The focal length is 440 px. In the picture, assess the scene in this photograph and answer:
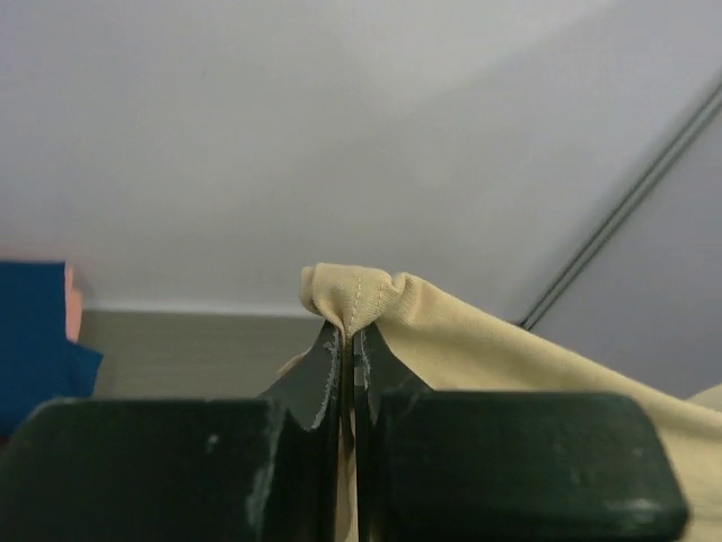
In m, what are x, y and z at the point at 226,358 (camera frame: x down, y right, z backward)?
(0.133, -0.213, -0.693)

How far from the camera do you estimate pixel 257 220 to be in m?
0.663

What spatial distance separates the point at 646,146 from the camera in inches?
32.09

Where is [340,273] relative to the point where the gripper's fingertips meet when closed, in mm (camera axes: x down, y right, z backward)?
(-18, -4, 8)

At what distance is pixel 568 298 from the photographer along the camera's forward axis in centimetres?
100.2

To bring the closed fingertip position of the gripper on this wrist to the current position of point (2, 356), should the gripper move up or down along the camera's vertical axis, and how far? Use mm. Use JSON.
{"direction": "down", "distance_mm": 71}

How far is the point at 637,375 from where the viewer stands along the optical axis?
846mm

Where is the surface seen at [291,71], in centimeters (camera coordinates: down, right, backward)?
(-24.7, -8.6, -53.9)

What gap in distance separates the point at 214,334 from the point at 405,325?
2.067 feet

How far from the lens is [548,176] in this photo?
0.789 m

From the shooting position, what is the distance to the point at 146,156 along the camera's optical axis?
0.551 meters

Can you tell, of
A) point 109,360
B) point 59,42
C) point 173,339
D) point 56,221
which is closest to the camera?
point 59,42

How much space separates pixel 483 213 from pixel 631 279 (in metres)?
0.347

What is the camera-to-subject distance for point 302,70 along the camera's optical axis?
54.3cm

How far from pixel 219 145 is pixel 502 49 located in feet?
1.328

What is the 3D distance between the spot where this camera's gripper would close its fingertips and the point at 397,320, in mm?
16

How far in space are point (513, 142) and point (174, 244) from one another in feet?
1.810

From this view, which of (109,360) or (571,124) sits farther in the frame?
(571,124)

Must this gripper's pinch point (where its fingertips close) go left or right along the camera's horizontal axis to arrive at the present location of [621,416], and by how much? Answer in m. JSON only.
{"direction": "right", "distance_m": 0.023}

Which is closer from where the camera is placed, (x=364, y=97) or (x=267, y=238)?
(x=364, y=97)

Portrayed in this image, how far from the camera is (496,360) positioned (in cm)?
16.8

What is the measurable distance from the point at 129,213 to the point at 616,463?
0.660 meters

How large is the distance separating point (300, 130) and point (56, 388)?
1.371 ft

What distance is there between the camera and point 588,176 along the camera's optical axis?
82.1 cm

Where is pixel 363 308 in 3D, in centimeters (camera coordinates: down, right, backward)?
(1.1, 0.1, -13.8)

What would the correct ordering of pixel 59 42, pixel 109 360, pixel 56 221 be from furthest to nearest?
1. pixel 109 360
2. pixel 56 221
3. pixel 59 42

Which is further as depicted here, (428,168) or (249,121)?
(428,168)
